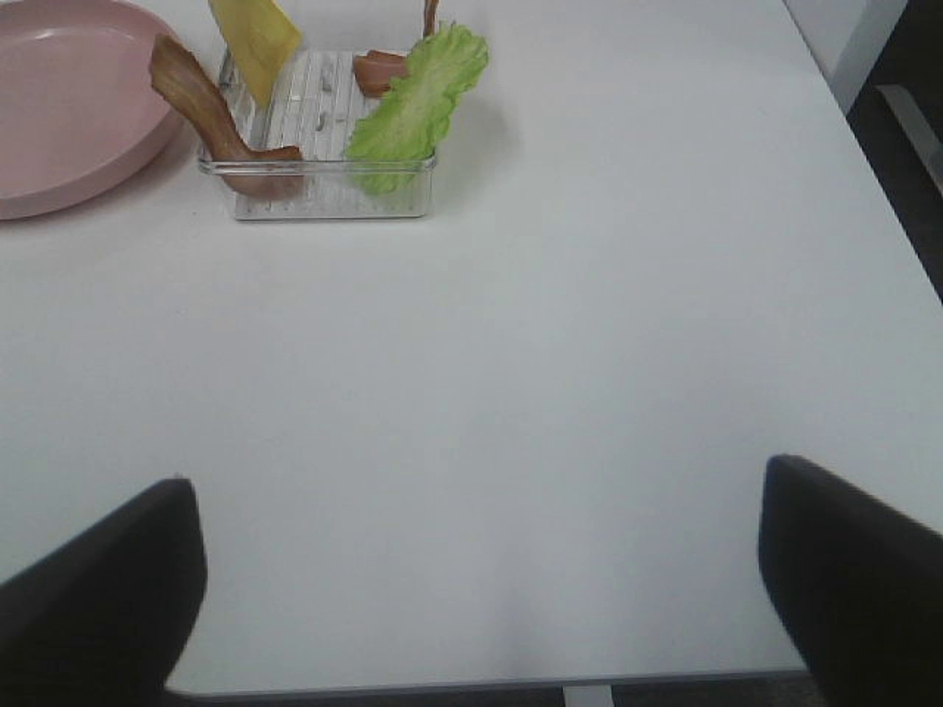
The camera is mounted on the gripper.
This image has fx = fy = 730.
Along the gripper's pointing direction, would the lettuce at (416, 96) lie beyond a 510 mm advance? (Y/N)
N.
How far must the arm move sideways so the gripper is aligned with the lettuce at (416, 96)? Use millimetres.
25 mm to the left.
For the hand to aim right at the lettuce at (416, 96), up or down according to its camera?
Up, in the image.
